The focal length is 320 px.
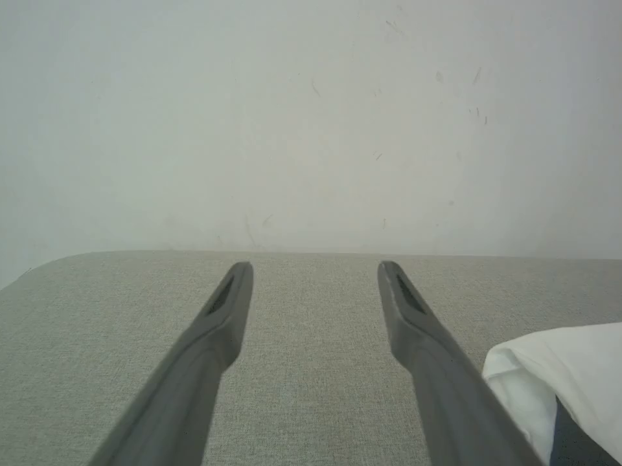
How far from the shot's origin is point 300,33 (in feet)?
1.531

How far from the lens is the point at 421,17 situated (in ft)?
1.491

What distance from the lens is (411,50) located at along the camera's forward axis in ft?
1.561

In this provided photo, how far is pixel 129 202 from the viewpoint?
23.64 inches

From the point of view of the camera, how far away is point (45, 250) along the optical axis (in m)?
0.650

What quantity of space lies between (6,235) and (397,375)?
2.560ft

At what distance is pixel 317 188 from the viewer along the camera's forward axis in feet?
1.924

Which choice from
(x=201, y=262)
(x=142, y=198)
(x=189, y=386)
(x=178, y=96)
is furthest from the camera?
(x=142, y=198)

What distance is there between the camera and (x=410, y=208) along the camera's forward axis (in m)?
0.606

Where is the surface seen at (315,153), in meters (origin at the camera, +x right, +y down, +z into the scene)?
(0.006, -0.139, 0.555)

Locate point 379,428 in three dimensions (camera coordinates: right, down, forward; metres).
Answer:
(0.046, 0.132, 0.215)

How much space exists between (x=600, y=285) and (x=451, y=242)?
0.286 meters

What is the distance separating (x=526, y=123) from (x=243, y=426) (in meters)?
0.615

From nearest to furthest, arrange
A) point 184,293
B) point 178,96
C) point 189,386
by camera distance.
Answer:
point 189,386, point 184,293, point 178,96

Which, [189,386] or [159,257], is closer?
[189,386]

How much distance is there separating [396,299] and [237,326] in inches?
1.65

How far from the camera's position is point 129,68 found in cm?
49.1

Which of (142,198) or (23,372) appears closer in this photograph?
(23,372)

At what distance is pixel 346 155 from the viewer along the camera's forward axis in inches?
21.95

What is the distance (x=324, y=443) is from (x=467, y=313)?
0.195 m

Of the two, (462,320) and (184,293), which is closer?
(462,320)

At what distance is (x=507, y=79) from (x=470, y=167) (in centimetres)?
15.4

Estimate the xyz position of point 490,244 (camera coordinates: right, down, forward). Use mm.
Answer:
(371, 24, 644)
